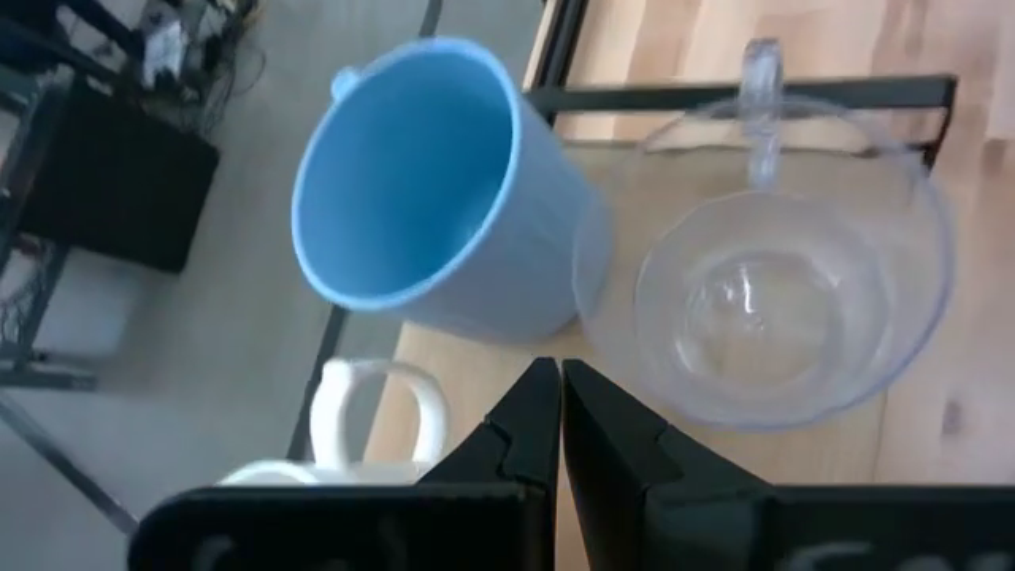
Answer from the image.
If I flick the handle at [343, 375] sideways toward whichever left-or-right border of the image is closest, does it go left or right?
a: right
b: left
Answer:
b
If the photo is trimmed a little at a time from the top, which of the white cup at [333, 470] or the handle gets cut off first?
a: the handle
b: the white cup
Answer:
a
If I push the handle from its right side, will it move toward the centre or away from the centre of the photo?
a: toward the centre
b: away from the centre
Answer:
b
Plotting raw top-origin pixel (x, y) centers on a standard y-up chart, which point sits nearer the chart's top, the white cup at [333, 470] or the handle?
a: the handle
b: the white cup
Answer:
b
